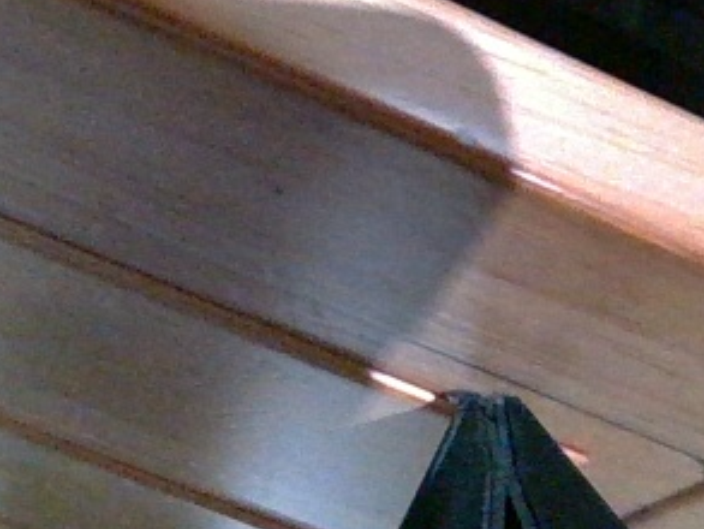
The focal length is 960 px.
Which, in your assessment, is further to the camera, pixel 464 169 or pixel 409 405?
pixel 409 405

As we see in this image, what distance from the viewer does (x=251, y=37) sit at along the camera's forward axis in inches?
2.71

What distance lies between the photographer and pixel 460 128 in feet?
0.233

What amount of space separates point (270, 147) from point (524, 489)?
0.117 ft

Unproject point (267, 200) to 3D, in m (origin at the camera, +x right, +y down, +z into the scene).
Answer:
(-0.007, -0.006, 0.083)

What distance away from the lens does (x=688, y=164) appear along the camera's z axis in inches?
2.91

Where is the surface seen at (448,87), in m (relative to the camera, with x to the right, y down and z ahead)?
(0.007, -0.013, 0.071)

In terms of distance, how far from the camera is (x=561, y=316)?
0.086 m

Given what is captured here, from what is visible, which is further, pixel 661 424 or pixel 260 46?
pixel 661 424

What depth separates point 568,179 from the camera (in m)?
0.072

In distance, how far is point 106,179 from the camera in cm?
8.7

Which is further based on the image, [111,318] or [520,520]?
[111,318]

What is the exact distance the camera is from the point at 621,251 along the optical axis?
0.076 meters

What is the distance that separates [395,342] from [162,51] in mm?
40

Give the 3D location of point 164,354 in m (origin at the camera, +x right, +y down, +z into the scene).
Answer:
(-0.022, 0.011, 0.116)

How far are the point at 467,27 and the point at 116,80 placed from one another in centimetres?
2.8

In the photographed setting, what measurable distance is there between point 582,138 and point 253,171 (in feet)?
0.089

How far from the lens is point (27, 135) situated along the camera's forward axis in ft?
0.279

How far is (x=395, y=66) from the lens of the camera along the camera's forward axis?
0.232 ft
